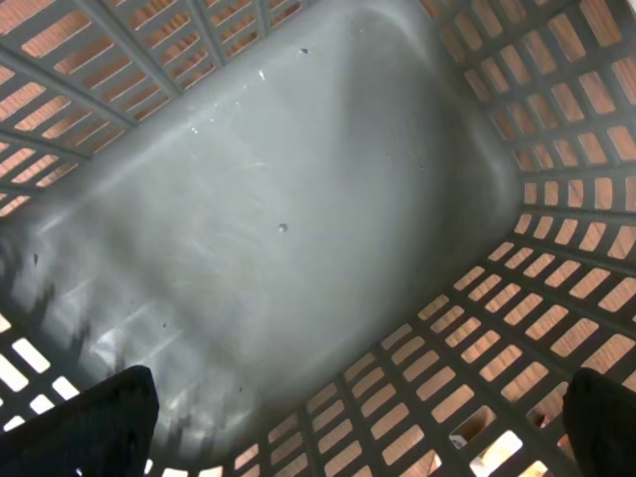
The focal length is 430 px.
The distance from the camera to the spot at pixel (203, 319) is 30.9 centimeters.
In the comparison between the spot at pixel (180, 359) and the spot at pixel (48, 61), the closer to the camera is the spot at pixel (48, 61).
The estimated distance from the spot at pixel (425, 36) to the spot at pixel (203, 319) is 25.8 centimeters.
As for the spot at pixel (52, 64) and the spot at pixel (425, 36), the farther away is the spot at pixel (425, 36).
